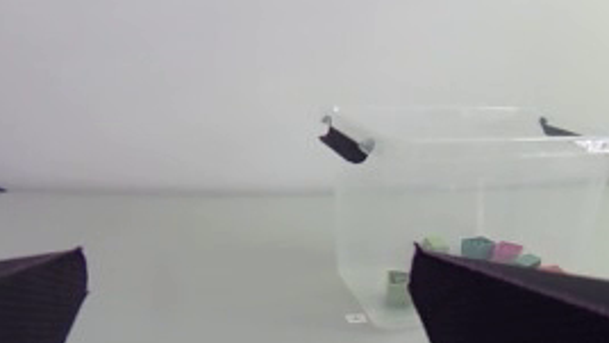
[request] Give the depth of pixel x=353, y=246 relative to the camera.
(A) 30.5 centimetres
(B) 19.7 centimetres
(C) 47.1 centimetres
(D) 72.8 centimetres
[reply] (C) 47.1 centimetres
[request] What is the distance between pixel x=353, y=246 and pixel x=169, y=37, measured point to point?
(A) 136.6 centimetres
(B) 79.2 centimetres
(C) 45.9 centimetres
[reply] (C) 45.9 centimetres
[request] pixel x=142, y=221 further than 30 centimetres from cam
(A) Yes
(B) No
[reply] (A) Yes
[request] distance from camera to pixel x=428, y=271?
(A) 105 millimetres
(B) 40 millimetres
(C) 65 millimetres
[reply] (A) 105 millimetres
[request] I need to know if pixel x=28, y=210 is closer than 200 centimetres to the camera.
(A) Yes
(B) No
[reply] (A) Yes
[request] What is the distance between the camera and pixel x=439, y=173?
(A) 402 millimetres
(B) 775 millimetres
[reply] (A) 402 millimetres
